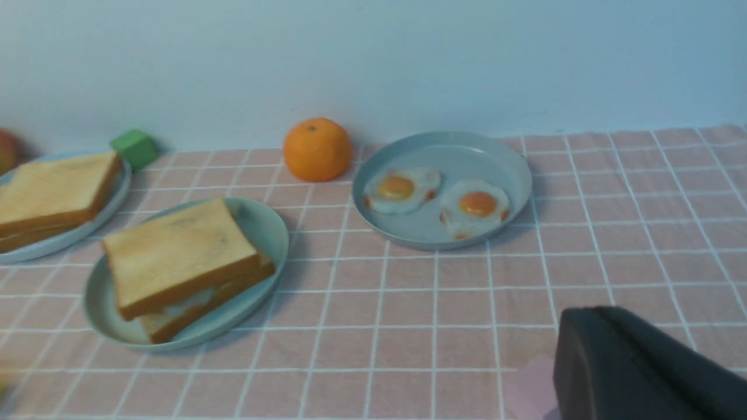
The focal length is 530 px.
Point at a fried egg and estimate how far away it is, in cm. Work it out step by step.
Position in the image: (400, 188)
Endpoints: (364, 192), (437, 189)
Span in pixels = sqrt((437 - 364)**2 + (192 - 189)**2) = 73 px
Real span ~ 7.8 cm
Distance from the camera = focal length * real span / span in pixels = 530 * 7.8 / 73 = 56.6 cm
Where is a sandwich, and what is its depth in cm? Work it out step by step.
Position in the image: (185, 260)
Endpoints: (116, 302), (237, 224)
Span in pixels = sqrt((237 - 116)**2 + (302 - 224)**2) = 144 px
Real span ~ 12.0 cm
Distance from the camera = focal length * real span / span in pixels = 530 * 12.0 / 144 = 44.2 cm
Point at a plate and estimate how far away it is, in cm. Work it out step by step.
Position in the image: (470, 156)
Endpoints: (352, 191), (530, 191)
Span in pixels = 530 - 352 = 178 px
Real span ~ 18.1 cm
Distance from the camera = focal length * real span / span in pixels = 530 * 18.1 / 178 = 53.9 cm
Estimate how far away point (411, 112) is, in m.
0.61
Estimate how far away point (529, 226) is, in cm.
50.4
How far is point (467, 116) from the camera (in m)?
0.61
